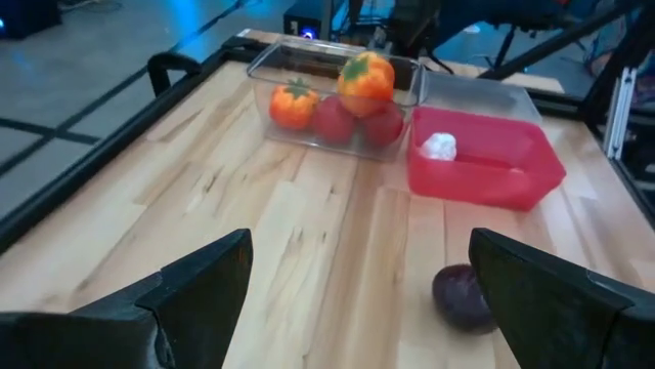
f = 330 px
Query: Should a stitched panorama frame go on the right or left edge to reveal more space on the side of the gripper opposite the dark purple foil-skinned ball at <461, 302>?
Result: left
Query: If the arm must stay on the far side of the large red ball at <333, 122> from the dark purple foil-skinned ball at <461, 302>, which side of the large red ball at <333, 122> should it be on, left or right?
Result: left
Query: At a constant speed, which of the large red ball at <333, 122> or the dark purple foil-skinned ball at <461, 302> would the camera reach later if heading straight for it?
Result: the large red ball
